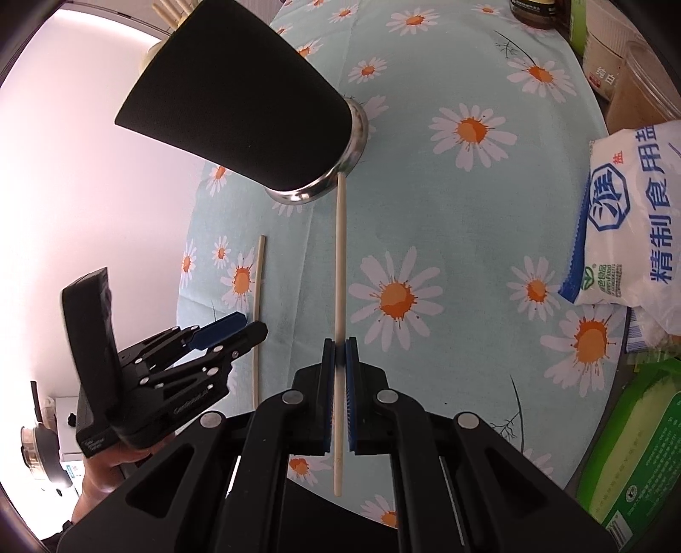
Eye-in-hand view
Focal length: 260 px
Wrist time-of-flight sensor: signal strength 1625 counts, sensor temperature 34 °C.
Which is closer to where the photo was taken from, the spot at (206,120) or the spot at (473,93)? Answer in a sentence. The spot at (206,120) is closer.
What's the distance from my viewpoint to the holder at (238,98)? Tell me briefly. 11.0 centimeters or so.
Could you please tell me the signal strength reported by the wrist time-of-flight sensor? The reported signal strength is 1625 counts.
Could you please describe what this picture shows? A black gripper holds a thin, light-coloured stick over a table with a daisy-patterned light blue cloth, with a black container above, a second stick and another gripper device held by a hand on the left, and packaged goods on the right.
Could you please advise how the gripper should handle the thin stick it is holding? Grip gently and avoid bending it.
So how far is the holder at (238,98) from the spot at (386,238)? Tell me briefly. Roughly 13.1 centimeters.
